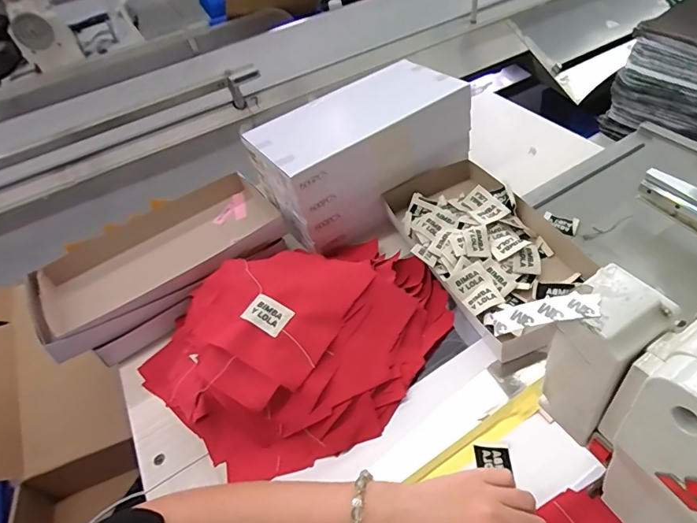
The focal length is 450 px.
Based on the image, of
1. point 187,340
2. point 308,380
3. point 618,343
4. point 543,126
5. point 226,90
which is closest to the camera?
point 618,343

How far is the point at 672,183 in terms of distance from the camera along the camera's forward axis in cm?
53.1

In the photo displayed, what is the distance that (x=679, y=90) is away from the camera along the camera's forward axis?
750 mm

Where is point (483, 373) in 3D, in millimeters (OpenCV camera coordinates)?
(153, 127, 489)

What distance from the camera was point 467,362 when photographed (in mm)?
494

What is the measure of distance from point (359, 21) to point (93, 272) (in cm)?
143.7

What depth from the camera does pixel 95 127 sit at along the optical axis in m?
1.00

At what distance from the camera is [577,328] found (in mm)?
230

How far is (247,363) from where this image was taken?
463mm

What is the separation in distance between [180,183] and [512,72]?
1947mm

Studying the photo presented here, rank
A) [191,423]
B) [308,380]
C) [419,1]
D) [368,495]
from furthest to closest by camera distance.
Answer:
1. [419,1]
2. [191,423]
3. [308,380]
4. [368,495]

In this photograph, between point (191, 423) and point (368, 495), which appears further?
point (191, 423)

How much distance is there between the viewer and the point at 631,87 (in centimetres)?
82.5

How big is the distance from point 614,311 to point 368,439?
0.30 metres

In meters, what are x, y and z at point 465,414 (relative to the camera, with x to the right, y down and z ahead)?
(0.128, 0.166, 0.472)

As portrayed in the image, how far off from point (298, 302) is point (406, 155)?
0.26 metres

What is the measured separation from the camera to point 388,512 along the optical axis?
34.6 cm

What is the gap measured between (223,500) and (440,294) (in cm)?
32.3

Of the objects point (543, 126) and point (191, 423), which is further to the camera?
point (543, 126)

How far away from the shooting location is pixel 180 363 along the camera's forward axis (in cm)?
56.7

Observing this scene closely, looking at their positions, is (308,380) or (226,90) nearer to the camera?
(308,380)

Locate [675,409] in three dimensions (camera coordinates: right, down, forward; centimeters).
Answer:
(15.2, 6.9, 19.2)

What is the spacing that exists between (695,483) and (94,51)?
2.11 metres
